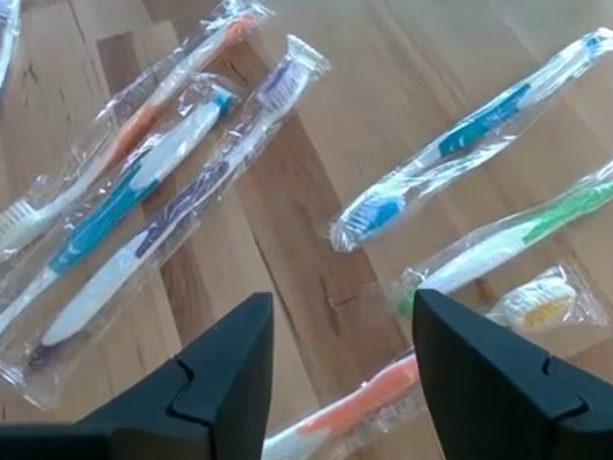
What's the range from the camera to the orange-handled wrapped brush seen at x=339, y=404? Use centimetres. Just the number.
20.3
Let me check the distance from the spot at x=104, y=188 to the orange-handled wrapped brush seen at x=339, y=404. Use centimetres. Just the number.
14.5
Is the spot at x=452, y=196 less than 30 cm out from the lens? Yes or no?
yes
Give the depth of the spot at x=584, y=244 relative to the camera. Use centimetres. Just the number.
23.7
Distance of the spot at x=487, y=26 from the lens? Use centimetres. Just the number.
29.6
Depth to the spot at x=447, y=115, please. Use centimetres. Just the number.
26.9
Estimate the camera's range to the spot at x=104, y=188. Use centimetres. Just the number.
24.4
